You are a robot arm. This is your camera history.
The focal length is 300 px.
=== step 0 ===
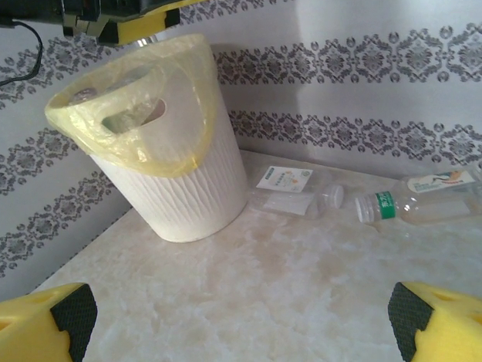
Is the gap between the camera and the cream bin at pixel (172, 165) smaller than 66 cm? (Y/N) Y
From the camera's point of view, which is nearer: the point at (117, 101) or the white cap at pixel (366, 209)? The point at (117, 101)
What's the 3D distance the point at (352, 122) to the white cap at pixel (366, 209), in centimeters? Approx. 16.8 cm
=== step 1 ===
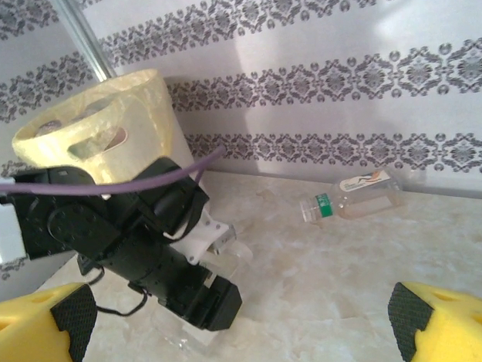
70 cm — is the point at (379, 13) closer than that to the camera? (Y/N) Y
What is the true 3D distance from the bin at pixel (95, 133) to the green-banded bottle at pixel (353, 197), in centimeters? Approx. 40.4 cm
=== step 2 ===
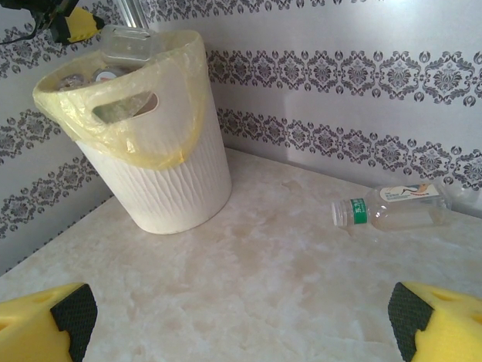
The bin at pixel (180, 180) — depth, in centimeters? Approx. 49.8 cm
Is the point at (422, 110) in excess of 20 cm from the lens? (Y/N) Y
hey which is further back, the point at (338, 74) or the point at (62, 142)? The point at (62, 142)
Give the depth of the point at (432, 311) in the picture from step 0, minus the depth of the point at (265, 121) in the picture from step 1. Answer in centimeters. -54.9 cm
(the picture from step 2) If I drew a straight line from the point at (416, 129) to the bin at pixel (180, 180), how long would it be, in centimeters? Approx. 37.7 cm
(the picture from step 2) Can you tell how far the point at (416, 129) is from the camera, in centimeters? Approx. 45.8 cm
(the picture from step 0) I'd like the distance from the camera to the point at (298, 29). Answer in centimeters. Approx. 48.0 cm
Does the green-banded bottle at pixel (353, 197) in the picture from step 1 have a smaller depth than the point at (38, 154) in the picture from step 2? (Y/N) Y
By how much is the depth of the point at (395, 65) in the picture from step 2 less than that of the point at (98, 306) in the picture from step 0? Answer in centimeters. 8.7 cm
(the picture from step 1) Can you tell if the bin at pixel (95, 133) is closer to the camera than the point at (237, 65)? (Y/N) Y
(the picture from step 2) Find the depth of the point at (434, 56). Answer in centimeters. Approx. 38.9 cm
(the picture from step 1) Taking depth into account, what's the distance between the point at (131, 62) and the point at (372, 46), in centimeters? Approx. 54.1 cm
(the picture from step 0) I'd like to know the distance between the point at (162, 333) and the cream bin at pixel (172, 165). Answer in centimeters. Approx. 24.2 cm
